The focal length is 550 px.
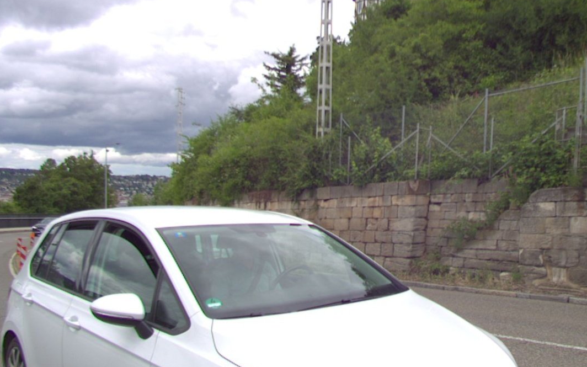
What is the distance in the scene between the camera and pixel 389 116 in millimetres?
17261

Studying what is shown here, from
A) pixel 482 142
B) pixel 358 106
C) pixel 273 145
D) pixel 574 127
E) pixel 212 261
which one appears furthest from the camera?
pixel 358 106

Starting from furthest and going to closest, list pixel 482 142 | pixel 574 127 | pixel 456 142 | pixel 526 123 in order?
pixel 456 142 > pixel 482 142 > pixel 526 123 > pixel 574 127

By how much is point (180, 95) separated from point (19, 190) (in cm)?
3878

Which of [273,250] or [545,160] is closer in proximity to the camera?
[273,250]

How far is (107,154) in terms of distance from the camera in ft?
250

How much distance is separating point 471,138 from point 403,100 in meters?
3.47

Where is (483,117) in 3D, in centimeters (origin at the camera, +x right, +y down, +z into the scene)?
(522, -176, 1465)

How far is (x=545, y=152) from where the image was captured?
34.4 feet

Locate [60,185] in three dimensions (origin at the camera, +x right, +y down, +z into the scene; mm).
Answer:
(-28574, 374, 73532)

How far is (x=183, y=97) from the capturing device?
117ft

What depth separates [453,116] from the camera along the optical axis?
1587 centimetres

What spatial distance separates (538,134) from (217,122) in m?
19.0

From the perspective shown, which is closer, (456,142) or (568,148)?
(568,148)

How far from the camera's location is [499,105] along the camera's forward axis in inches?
591

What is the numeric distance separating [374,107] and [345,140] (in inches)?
50.3

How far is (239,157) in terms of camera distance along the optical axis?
67.1 ft

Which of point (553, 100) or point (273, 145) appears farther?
point (273, 145)

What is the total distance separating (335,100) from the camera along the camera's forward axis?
68.5ft

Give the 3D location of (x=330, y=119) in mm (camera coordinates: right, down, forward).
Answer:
(1164, -1899, 16900)

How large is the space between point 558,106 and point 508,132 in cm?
127

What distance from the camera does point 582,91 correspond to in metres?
13.0

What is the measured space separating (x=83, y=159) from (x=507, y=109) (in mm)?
72666
